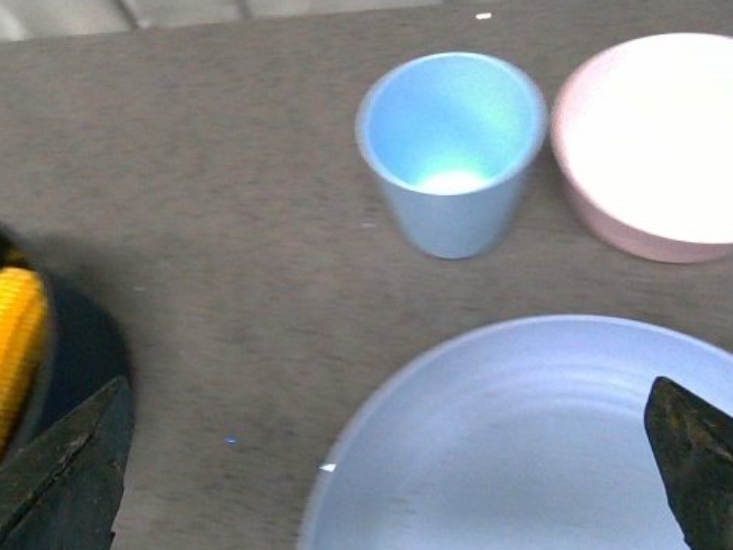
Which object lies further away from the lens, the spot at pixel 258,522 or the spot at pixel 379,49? the spot at pixel 379,49
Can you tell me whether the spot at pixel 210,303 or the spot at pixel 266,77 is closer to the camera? the spot at pixel 210,303
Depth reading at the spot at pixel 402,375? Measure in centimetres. about 27.6 centimetres
